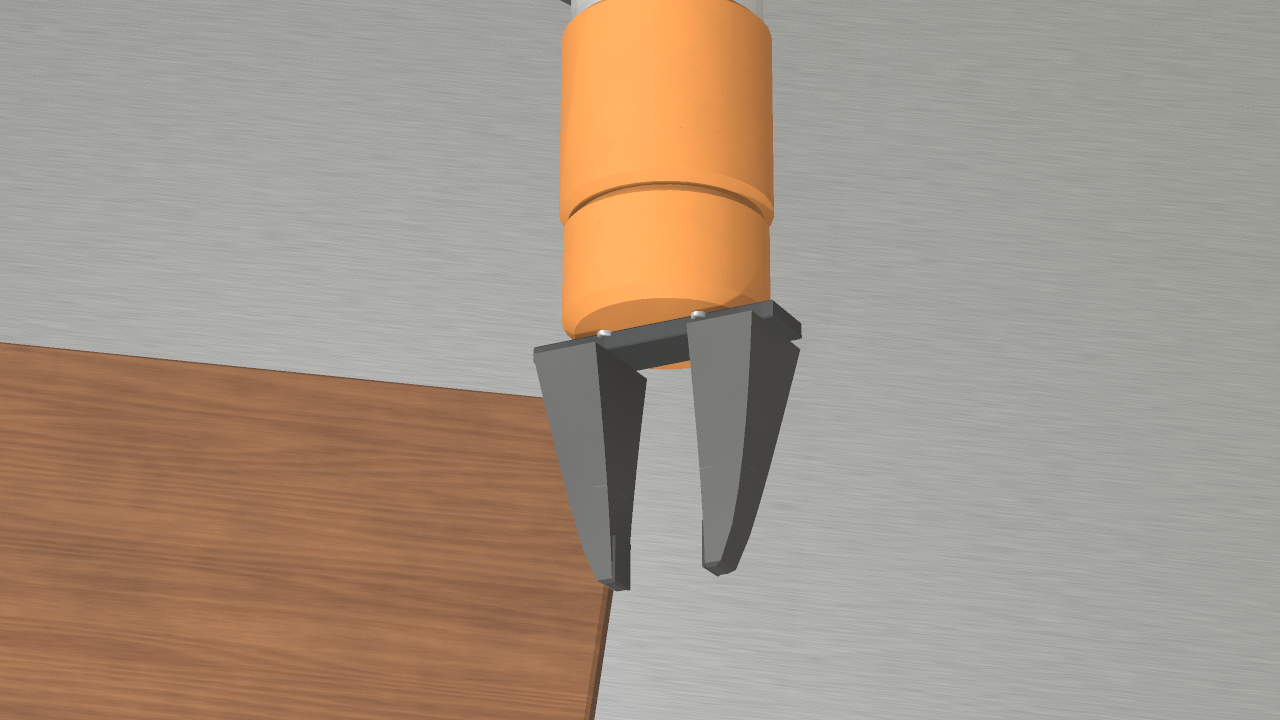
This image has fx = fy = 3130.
pixel (557, 347)/pixel (777, 236) farther from lens: pixel (777, 236)
pixel (551, 79) camera depth (centimetres): 227
d(pixel (557, 347), pixel (801, 378)) (centimetres): 112
